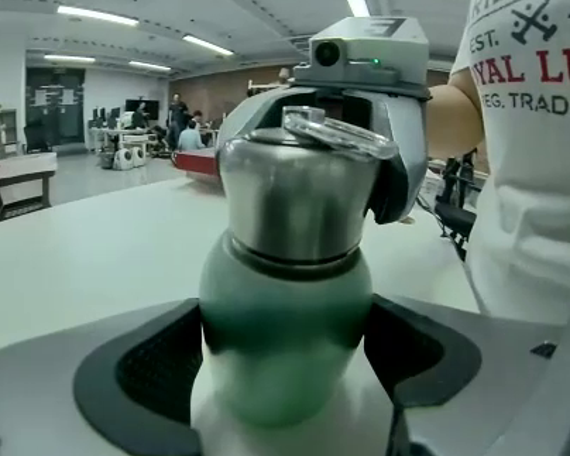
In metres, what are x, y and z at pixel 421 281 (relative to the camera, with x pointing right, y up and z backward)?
(0.154, -0.065, -0.222)

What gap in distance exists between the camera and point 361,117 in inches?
4.56

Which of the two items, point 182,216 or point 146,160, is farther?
point 146,160

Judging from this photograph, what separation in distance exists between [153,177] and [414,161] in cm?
383.1

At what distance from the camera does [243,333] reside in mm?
85

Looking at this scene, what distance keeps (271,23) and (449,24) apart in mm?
2807

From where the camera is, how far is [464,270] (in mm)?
238

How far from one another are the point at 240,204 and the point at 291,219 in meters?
0.02

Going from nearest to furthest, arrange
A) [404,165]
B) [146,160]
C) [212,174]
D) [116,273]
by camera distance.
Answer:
[404,165] → [116,273] → [212,174] → [146,160]

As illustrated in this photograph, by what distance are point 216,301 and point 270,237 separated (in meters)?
0.04

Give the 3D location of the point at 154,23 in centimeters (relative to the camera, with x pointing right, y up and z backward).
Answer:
(-238.6, 358.7, -239.2)

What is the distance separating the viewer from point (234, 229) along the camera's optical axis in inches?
3.23

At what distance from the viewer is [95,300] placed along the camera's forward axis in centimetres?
14.8

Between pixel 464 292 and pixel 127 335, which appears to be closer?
pixel 127 335

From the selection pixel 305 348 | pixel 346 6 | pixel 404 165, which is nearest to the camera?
pixel 404 165

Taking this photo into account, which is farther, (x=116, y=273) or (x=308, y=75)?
(x=116, y=273)

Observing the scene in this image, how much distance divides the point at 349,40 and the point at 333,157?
0.13 metres

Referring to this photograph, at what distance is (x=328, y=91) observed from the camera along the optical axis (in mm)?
126

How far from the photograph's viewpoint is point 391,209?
0.225 feet

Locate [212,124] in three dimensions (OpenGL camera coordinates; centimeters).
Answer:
(-163.6, 227.0, -424.9)

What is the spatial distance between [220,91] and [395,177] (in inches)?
205.50

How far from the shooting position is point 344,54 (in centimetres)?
11.6

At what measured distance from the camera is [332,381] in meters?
0.11
